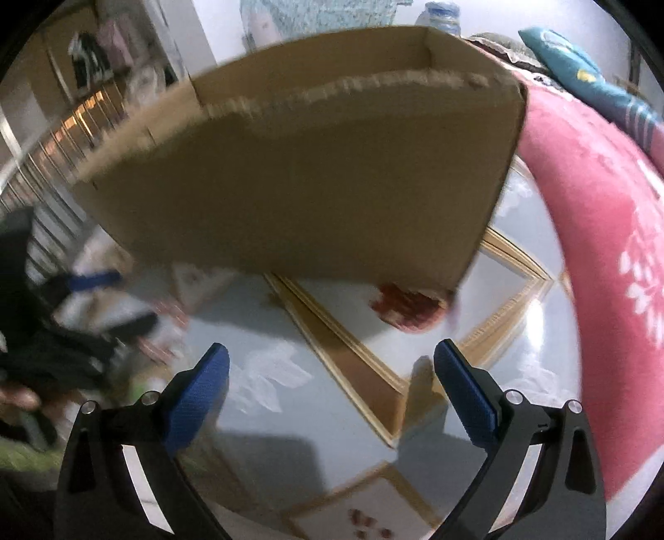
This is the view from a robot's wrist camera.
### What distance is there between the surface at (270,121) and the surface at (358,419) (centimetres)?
12.7

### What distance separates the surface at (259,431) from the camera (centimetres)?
11.1

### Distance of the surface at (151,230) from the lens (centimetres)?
14.6

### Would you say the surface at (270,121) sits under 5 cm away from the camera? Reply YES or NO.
NO

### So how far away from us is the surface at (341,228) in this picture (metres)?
0.106

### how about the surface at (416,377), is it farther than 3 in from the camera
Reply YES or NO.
YES

